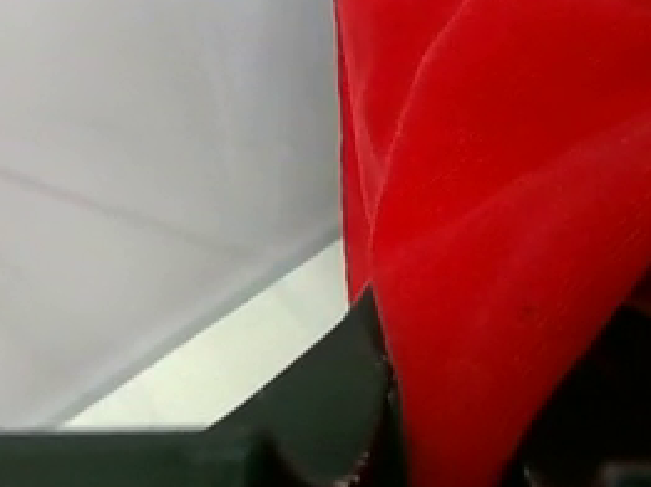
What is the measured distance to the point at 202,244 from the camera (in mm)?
670

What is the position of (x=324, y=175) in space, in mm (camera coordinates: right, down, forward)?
(0, -49, 694)

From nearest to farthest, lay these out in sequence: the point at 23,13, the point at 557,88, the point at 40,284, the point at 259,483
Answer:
the point at 259,483 → the point at 557,88 → the point at 23,13 → the point at 40,284

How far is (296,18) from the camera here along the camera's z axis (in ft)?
2.046

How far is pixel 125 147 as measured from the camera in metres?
0.607

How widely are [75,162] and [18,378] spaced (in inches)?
5.87

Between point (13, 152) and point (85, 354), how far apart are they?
15.5cm

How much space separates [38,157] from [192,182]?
10.1 cm

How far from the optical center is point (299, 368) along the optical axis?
99 mm

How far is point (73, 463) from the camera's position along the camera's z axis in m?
0.037

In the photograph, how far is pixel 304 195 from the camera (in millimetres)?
693

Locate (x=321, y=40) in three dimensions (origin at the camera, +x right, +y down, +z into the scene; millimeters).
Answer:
(-2, -135, 641)

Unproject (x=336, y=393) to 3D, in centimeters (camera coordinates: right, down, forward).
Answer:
(0.1, 1.4, 9.1)

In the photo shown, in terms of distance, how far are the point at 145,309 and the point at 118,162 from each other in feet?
0.367

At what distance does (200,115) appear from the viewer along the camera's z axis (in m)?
0.621

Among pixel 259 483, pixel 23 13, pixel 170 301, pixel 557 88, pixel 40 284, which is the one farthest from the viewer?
pixel 170 301

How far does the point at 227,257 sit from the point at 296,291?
57 mm

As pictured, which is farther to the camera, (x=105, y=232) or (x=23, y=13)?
(x=105, y=232)

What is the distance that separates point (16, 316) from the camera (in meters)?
0.625

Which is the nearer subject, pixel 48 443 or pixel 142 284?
pixel 48 443

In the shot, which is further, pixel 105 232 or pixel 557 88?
pixel 105 232

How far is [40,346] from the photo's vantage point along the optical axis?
644 mm

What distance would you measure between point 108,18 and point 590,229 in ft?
1.693
